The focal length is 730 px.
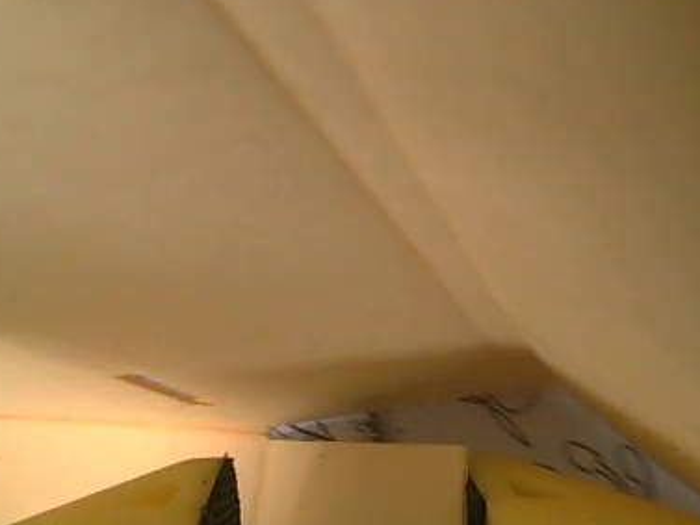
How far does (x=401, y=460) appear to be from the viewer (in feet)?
0.305

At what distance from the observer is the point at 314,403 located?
113 millimetres

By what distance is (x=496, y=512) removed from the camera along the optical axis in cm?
7.5

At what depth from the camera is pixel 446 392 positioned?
0.107 m

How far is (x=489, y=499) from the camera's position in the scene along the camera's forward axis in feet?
0.254

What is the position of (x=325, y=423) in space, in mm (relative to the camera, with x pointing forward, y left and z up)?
(116, 4, -25)

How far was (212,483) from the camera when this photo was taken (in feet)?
0.269

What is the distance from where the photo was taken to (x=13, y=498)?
0.134m

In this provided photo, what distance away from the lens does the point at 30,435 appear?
0.135 m

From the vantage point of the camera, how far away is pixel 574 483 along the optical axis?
8.1 cm
